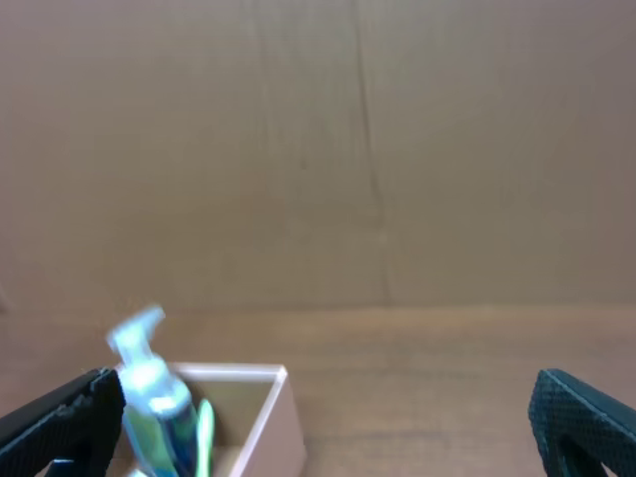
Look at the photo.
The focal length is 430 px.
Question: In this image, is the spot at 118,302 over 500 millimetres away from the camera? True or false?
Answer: true

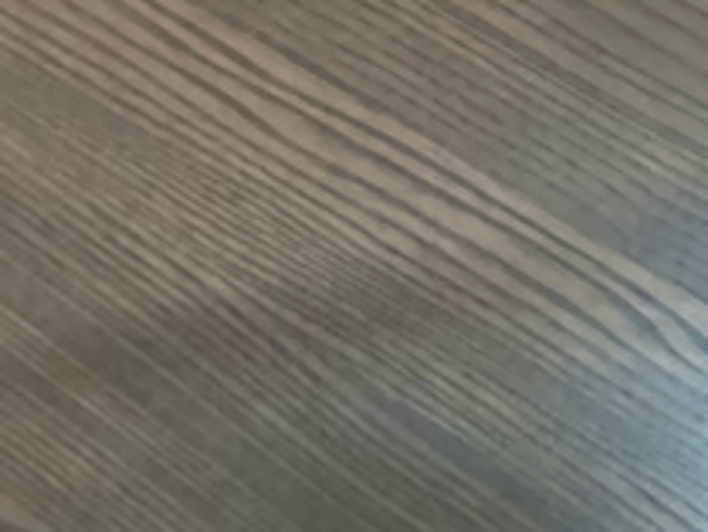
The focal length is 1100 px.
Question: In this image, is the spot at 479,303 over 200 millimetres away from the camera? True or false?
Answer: true

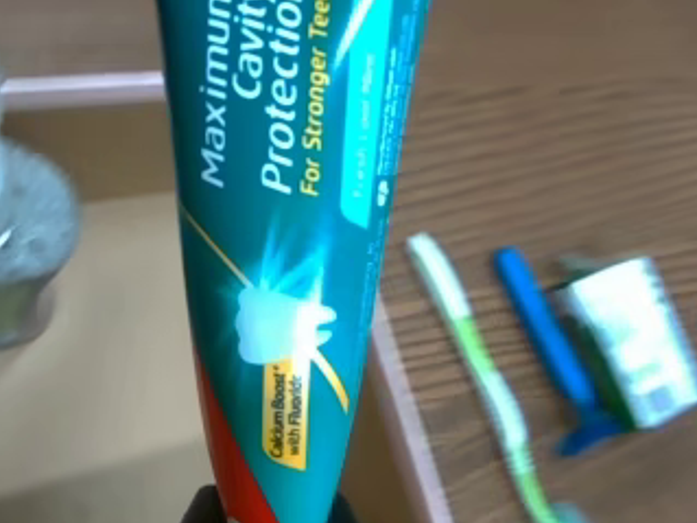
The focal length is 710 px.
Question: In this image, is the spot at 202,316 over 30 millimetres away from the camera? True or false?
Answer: true

